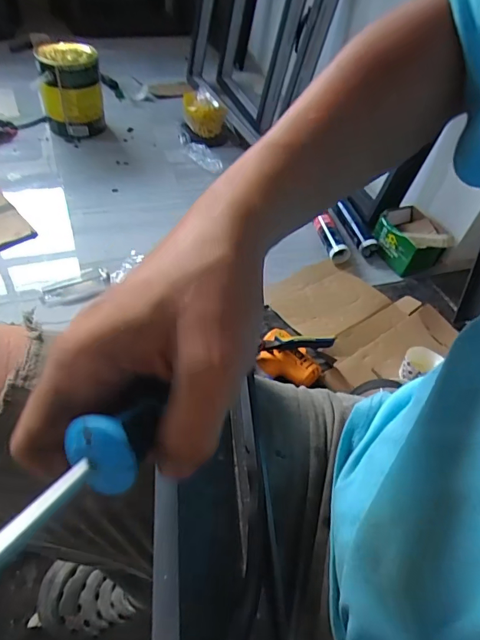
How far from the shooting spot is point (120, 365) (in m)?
0.160

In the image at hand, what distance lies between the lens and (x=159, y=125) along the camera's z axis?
55.04 inches

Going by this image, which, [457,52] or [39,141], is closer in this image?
[457,52]

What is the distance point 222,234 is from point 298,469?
198mm

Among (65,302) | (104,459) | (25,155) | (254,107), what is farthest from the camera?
(254,107)

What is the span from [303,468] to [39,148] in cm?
127.6

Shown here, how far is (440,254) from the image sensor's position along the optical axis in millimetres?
1066

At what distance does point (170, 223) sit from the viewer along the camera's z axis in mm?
1081

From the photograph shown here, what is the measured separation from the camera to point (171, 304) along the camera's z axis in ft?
0.521

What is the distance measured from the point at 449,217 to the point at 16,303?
38.73 inches

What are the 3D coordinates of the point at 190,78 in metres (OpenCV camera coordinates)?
(-0.184, -0.902, 1.615)

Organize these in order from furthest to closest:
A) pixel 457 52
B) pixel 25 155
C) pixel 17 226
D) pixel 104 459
pixel 25 155 > pixel 17 226 > pixel 457 52 > pixel 104 459

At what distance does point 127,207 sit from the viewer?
1.089 metres

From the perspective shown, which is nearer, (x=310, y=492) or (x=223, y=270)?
(x=223, y=270)

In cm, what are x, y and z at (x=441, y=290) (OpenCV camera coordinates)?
(46.4, -6.8, 99.5)

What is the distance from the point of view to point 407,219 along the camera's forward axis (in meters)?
1.044

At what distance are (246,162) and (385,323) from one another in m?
0.778

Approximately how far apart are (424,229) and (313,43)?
0.592 m

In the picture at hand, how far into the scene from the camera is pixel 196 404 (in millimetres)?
154

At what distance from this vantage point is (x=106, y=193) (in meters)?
1.107

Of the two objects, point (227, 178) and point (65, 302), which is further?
point (65, 302)

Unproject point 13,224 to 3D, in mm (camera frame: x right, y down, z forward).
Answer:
(-528, -222, 1012)

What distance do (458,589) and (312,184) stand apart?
0.186 meters
